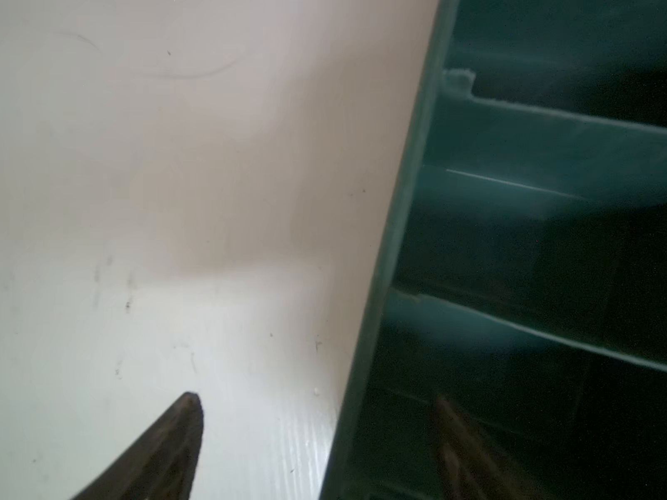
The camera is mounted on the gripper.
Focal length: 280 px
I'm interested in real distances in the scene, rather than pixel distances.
**What's the straight distance from the spot at pixel <20, 275> over to the spot at pixel <469, 378>? Tell me briefly.**
About 0.299 m apart.

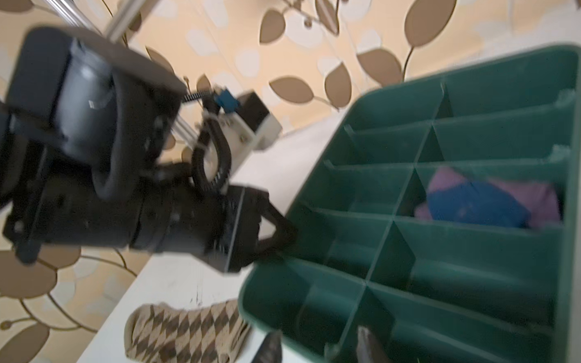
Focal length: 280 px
**What's the straight distance from the spot at pixel <438, 260> over to the spot at pixel <59, 290>? Tell me briefly.**
About 0.808 m apart.

